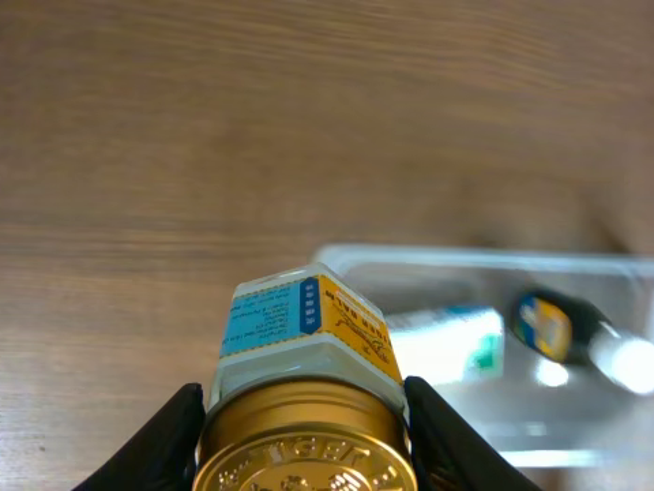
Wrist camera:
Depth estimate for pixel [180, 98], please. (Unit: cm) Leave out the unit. 32.2
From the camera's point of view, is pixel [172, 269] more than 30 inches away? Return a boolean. False
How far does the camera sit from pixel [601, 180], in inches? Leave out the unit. 15.1
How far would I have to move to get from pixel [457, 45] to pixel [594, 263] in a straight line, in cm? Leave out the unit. 22.1
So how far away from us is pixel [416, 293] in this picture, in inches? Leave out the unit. 14.5
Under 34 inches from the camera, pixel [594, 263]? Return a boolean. True
